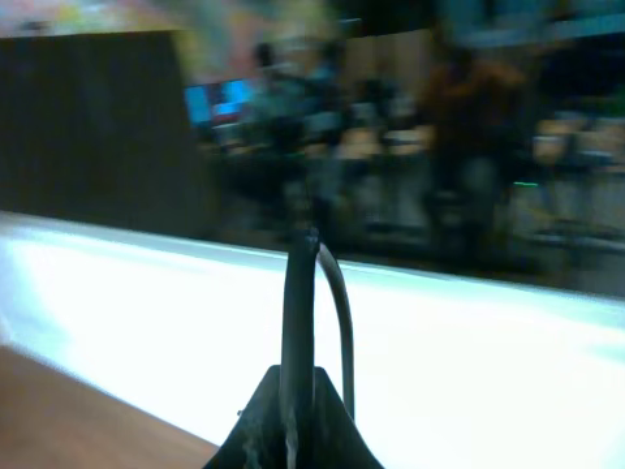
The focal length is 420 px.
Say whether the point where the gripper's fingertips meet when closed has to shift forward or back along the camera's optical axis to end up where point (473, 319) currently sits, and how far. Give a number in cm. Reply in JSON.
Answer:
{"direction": "forward", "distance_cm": 32.2}

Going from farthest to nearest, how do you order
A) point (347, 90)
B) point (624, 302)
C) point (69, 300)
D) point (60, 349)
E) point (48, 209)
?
point (347, 90) → point (48, 209) → point (60, 349) → point (69, 300) → point (624, 302)

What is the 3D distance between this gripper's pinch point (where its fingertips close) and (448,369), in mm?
400

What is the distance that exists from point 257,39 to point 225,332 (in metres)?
3.404

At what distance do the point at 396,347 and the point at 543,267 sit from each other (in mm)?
1859

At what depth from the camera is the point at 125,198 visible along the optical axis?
1.415m

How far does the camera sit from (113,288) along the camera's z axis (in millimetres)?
736

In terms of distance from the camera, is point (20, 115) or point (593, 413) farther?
point (20, 115)

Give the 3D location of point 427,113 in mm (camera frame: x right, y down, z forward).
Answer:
(688, -719, 2537)

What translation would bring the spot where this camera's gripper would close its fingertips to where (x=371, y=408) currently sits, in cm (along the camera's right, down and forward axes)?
(7.7, 18.3, 43.6)

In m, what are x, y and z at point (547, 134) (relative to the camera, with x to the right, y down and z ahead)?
(1.260, -0.534, 2.285)

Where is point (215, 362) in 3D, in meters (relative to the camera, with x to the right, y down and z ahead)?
(-0.153, 0.203, 0.664)

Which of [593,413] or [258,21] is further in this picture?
[258,21]

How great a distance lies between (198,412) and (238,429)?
0.768 m

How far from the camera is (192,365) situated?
703mm

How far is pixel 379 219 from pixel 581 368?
92.58 inches

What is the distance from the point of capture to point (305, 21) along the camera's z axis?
125.95 inches

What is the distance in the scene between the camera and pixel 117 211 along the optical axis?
1392mm

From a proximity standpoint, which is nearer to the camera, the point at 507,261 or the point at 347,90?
the point at 507,261

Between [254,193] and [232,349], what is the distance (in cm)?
255.0

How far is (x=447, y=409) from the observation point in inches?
18.55

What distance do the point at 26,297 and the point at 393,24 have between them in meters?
2.738

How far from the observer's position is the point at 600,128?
2.135 meters

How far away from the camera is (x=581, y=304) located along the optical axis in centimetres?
39.1

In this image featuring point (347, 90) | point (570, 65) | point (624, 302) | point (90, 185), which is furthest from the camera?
point (347, 90)

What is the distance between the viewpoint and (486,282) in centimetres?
43.8

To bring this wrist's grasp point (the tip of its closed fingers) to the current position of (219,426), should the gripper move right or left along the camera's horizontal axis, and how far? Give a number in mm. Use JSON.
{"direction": "left", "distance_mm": 160}
